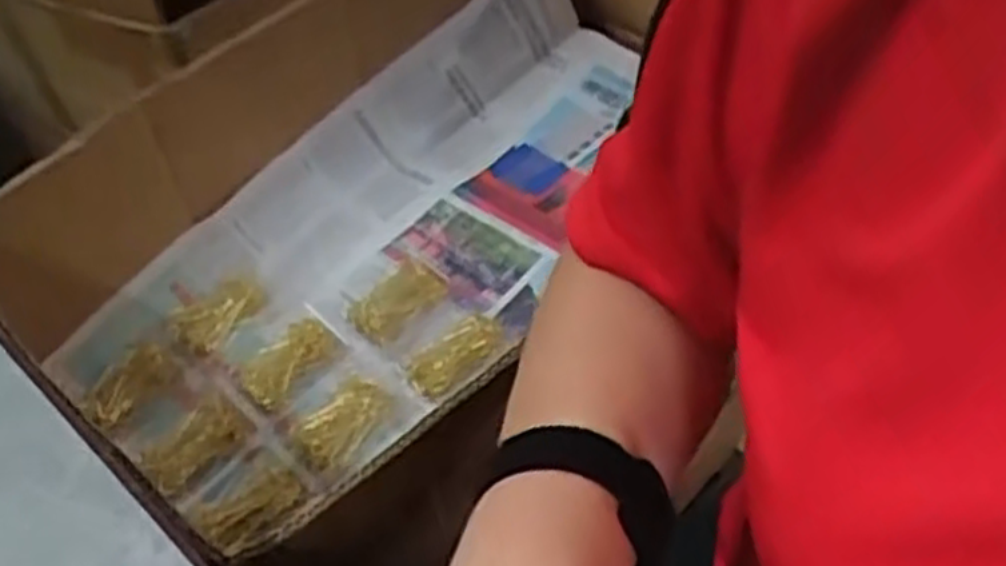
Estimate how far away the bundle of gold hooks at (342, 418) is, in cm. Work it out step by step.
Opposite edges: (379, 385), (308, 458)
Physical span ≈ 6.8 cm
Span in the image = sqrt((379 - 308)^2 + (458 - 385)^2) = 102 px
Focal length ≈ 1010 px
Distance from the camera = focal length * physical span / span in the image = 1010 * 6.8 / 102 = 67.3 cm
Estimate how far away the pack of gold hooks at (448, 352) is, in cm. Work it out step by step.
Opposite edges: (413, 387), (500, 324)
Physical span ≈ 7.3 cm
Span in the image = sqrt((500 - 413)^2 + (387 - 324)^2) = 107 px
Distance from the camera = focal length * physical span / span in the image = 1010 * 7.3 / 107 = 68.9 cm
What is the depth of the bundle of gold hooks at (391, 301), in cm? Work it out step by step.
Opposite edges: (359, 332), (434, 271)
Physical span ≈ 6.9 cm
Span in the image = sqrt((434 - 359)^2 + (332 - 271)^2) = 97 px
Distance from the camera = focal length * physical span / span in the image = 1010 * 6.9 / 97 = 71.8 cm
